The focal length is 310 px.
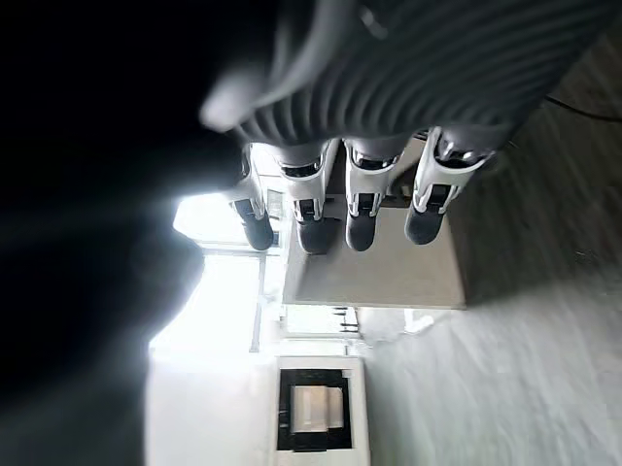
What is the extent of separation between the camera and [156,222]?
2.58 inches

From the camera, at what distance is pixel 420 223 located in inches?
5.81

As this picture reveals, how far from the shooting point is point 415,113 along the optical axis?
6.9 cm

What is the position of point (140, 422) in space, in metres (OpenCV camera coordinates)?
(-0.040, 0.044, 0.078)

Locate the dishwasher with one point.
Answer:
(313, 408)

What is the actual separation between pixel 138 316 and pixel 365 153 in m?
0.094

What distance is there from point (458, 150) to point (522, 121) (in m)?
0.020

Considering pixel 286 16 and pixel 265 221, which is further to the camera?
pixel 265 221

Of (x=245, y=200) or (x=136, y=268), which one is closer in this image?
(x=136, y=268)

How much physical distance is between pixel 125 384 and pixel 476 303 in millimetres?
1036

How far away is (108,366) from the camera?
0.207 ft

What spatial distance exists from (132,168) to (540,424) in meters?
0.987

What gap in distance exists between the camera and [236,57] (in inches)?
1.99

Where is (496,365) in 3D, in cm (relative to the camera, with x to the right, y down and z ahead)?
(55.0, 32.2, 84.6)

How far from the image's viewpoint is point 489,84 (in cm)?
6.4

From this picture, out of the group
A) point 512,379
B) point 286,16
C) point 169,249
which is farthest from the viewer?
point 512,379

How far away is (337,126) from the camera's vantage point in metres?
0.071

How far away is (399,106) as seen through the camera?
0.217 feet
